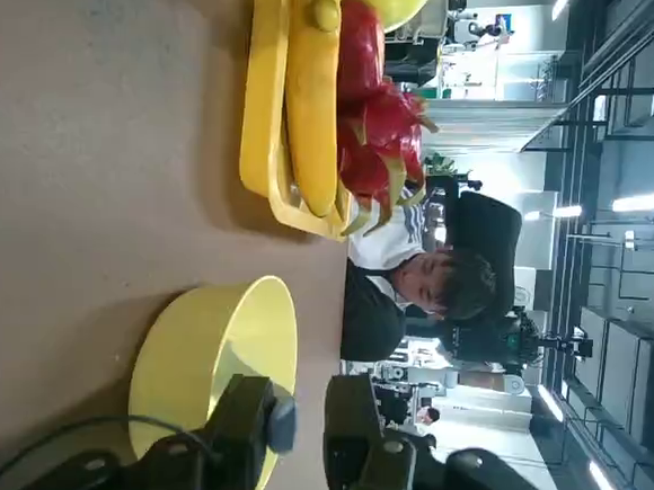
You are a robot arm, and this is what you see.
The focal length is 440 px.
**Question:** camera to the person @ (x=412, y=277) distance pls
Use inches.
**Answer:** Approx. 44.0 in

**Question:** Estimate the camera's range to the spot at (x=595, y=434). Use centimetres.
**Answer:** Approx. 538.1 cm

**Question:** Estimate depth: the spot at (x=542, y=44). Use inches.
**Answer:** Approx. 230.7 in

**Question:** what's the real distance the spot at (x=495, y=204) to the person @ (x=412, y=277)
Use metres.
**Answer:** Approx. 0.338 m

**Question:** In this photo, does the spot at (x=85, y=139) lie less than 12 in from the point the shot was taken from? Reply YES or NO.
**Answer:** YES

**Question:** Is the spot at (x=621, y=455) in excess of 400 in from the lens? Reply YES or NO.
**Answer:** NO

